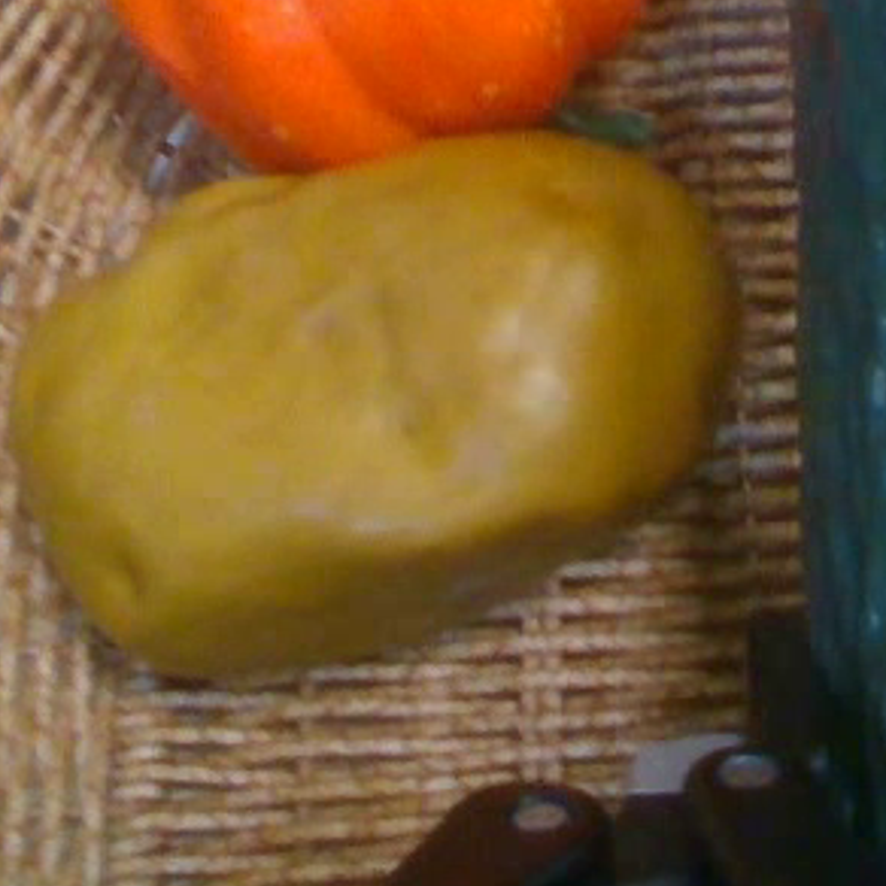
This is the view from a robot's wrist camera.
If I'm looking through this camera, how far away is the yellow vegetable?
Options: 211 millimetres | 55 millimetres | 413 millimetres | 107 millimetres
211 millimetres
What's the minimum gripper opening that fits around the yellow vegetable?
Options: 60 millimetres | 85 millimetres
60 millimetres
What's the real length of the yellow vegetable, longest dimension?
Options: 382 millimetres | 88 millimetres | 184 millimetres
88 millimetres
